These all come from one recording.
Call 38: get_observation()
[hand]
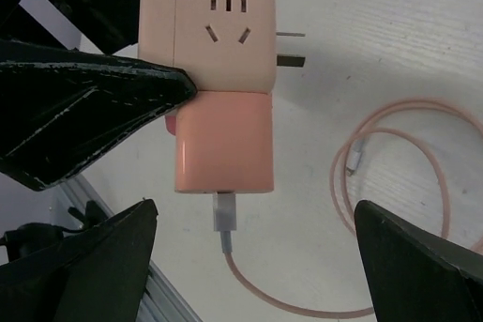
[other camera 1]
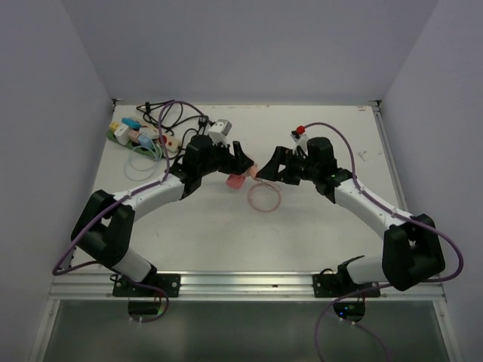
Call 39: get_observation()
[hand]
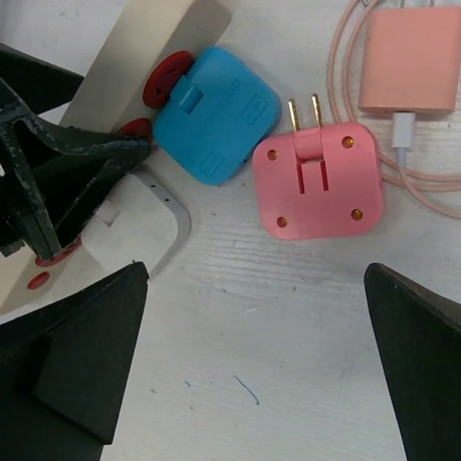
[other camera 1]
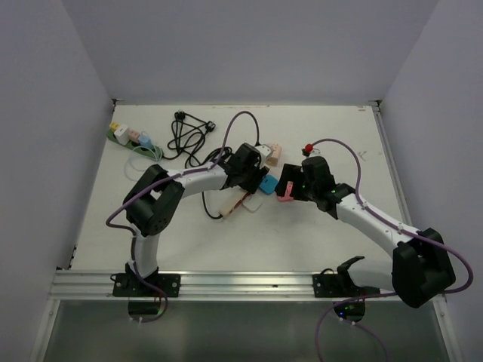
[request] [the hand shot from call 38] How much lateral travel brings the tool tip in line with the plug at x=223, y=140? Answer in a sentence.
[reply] That's 1.3 centimetres left.
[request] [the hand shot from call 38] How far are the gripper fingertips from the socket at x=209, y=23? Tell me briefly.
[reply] approx 7.7 centimetres
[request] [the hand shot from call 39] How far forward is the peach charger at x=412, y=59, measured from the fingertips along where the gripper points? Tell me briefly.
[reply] Approx. 8.2 centimetres.
